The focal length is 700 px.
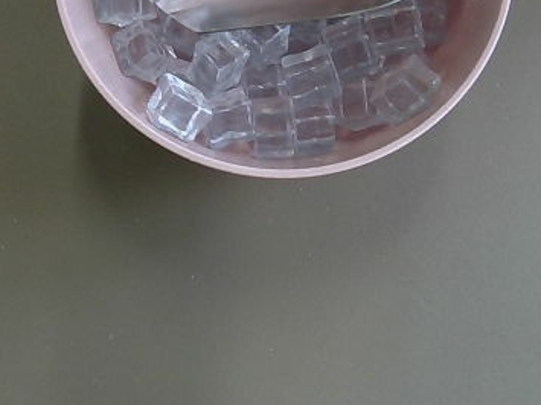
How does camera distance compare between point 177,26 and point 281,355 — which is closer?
point 177,26

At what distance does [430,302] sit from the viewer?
0.386 meters

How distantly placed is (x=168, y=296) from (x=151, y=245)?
29 millimetres

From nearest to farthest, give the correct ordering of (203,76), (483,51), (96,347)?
1. (483,51)
2. (203,76)
3. (96,347)

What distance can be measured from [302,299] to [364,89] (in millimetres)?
121

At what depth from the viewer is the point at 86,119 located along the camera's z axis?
39.3 cm

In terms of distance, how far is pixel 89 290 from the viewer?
38.6cm

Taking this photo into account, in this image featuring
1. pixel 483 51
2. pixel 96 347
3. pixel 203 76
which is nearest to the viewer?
pixel 483 51

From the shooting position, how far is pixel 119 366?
38.2cm

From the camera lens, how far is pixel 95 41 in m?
0.322

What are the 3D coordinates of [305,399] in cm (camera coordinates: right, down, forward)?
(1.9, 10.6, 38.2)

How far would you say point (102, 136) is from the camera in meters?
0.392

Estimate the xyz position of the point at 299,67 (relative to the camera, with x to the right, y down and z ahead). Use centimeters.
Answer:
(1.4, -6.5, 33.7)

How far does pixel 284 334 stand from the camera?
1.261ft

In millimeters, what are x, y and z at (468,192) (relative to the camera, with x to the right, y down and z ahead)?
(109, -6, 391)

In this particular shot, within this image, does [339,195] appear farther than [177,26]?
Yes

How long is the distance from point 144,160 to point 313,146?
103 mm

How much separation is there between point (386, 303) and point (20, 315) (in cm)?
20.0

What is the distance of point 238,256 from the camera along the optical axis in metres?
0.388

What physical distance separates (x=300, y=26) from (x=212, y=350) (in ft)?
0.583

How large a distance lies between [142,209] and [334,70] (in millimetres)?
133

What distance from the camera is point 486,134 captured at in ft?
1.289

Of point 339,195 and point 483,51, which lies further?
point 339,195
